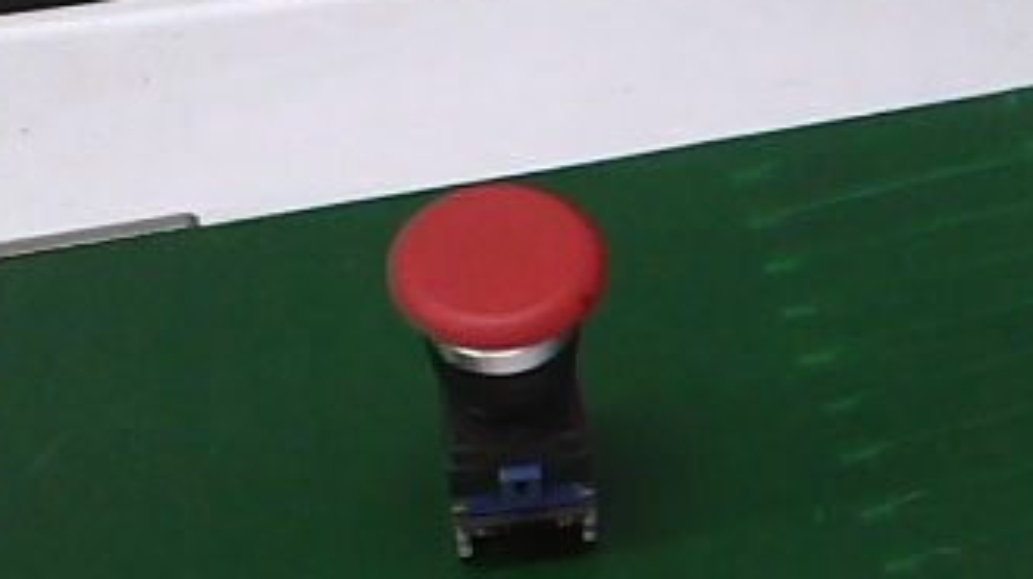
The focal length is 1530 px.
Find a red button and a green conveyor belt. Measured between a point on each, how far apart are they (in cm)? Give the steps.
Red button: pixel (496, 264), depth ~ 26.8 cm
Green conveyor belt: pixel (928, 364), depth ~ 35.3 cm
Difference across the image ~ 9.4 cm
Depth difference = 35.3 - 26.8 = 8.5 cm
Total distance = sqrt(difference across the image**2 + depth difference**2) = sqrt(9.4**2 + 8.5**2) = 12.7 cm
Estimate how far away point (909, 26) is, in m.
0.526
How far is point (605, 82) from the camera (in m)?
0.511
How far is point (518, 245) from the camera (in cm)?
27.1
